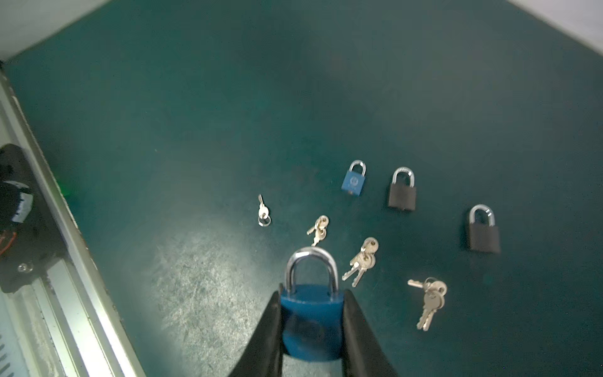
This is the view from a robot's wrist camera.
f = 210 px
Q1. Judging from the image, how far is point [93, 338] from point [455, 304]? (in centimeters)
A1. 40.3 cm

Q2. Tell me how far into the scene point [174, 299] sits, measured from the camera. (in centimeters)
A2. 24.5 cm

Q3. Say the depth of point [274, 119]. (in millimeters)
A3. 311 mm

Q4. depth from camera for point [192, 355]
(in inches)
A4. 9.0 in

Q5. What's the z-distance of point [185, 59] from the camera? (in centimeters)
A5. 35.3 cm

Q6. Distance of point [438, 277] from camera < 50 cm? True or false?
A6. true

